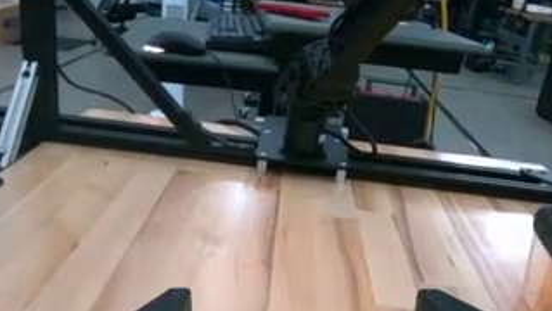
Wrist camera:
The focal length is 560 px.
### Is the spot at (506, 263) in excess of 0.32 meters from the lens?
Yes

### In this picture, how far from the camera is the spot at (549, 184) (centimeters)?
80.5

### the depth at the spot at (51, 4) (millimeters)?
704

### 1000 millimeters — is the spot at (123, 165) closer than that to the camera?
Yes

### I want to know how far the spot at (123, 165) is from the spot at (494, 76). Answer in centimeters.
554.4

